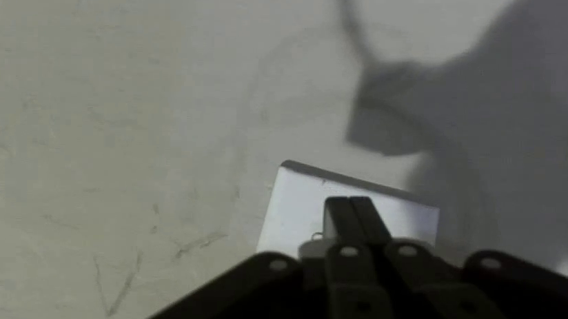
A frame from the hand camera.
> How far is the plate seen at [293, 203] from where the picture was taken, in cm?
24.1 centimeters.
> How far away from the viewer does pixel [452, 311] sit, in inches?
3.8 inches.
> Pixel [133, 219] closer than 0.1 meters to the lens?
No.
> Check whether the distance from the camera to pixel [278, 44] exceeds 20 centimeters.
Yes.
